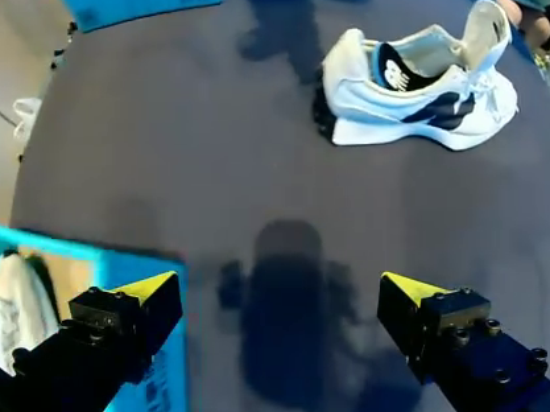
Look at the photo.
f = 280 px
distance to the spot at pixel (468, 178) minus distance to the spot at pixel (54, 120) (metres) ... -0.050
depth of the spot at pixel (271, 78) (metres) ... 0.327
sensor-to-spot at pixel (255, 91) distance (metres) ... 0.323
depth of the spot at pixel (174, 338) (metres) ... 0.236
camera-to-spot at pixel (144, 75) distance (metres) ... 0.341
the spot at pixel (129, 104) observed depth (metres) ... 0.330
